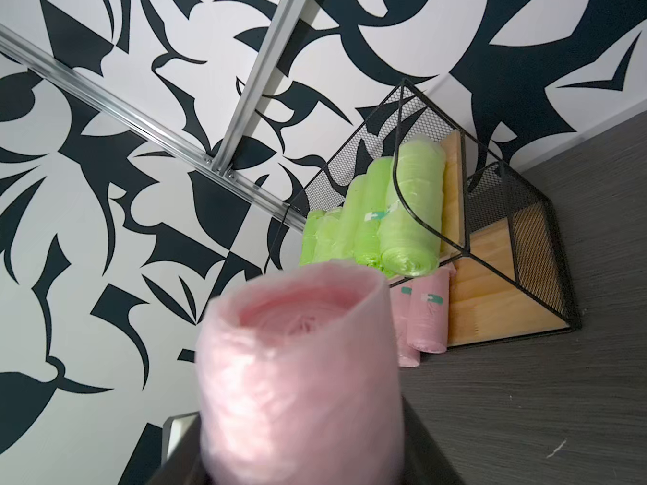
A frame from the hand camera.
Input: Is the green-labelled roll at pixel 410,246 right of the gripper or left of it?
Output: right
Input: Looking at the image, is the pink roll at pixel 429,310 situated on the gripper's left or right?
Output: right
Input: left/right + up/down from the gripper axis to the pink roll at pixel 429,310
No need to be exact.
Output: 16 centimeters to the right, then 23 centimeters down
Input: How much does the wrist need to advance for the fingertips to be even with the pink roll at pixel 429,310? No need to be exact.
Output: 27 centimeters
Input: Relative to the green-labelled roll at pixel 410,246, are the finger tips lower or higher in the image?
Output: lower
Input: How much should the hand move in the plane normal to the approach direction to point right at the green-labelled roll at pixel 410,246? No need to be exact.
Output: 8 centimeters to the right, then 7 centimeters down
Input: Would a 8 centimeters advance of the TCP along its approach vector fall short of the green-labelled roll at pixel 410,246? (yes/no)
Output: yes
